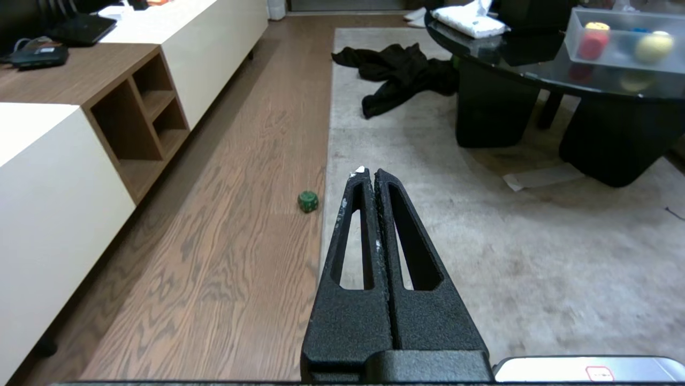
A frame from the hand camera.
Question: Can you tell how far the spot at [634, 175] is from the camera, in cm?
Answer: Approx. 101.1 cm.

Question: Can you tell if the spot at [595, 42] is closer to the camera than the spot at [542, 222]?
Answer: Yes.

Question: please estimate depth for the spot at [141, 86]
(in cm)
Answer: Approx. 105.4 cm.

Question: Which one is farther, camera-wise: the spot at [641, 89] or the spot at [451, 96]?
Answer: The spot at [451, 96].

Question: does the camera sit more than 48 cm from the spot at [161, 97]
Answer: Yes.

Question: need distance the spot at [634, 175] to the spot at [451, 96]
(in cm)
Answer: Approx. 75.4 cm.

